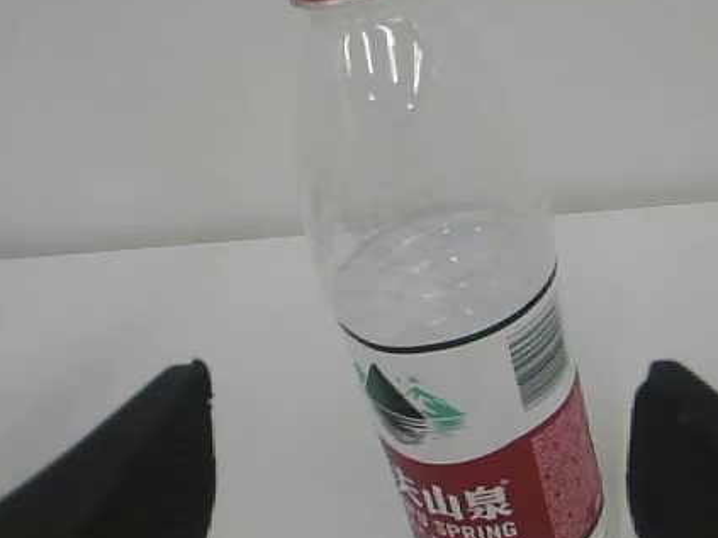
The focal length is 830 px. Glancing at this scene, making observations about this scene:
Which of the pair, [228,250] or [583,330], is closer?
[583,330]

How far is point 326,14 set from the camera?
0.575 ft

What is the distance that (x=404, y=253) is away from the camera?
197 millimetres

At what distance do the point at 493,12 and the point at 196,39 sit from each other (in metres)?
0.172

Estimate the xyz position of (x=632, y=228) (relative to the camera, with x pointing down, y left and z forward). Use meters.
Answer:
(-0.022, -0.146, 0.436)

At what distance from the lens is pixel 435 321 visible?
19.9cm

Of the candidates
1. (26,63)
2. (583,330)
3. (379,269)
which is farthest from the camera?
(26,63)

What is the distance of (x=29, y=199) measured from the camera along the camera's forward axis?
58.9 cm

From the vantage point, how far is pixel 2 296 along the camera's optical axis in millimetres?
568

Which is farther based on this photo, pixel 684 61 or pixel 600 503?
pixel 684 61

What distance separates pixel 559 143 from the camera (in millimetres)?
457

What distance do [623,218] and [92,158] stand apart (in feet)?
1.106

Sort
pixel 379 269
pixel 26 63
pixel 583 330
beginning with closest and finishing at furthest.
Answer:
1. pixel 379 269
2. pixel 583 330
3. pixel 26 63

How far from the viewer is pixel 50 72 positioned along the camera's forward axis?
0.519 m

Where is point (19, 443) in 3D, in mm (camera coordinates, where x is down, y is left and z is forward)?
(84, 164, 427)

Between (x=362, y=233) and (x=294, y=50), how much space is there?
295 mm

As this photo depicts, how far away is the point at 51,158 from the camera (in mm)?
562

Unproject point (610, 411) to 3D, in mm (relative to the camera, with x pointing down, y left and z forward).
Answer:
(57, -101, 333)

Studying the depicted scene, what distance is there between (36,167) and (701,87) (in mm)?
420

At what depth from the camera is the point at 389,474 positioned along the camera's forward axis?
0.340 metres

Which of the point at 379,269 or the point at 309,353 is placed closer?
the point at 379,269

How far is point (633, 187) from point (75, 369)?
1.061 ft

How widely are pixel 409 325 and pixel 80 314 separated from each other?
36.3cm
